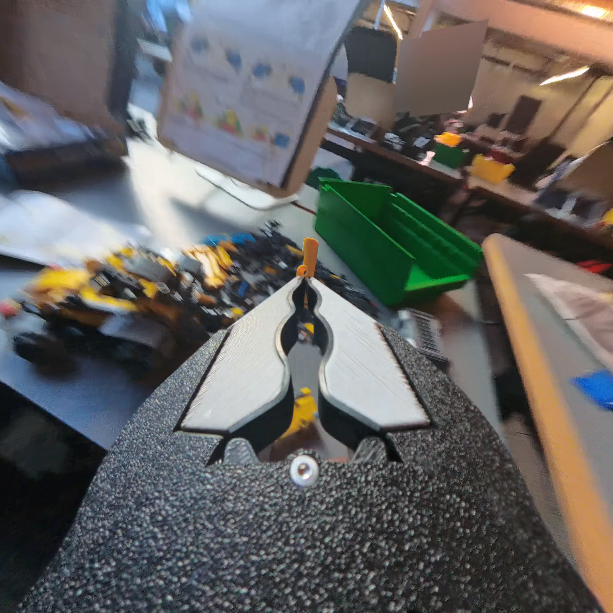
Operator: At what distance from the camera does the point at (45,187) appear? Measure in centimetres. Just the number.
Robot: 42.0
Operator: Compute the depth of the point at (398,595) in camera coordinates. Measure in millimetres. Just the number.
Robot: 38
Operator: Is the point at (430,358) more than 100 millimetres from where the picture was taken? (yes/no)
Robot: Yes
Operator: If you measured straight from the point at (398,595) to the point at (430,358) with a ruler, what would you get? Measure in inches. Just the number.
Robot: 12.6
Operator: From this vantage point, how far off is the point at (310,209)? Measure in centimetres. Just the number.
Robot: 65.6
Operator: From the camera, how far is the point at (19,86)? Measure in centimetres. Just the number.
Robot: 55.4
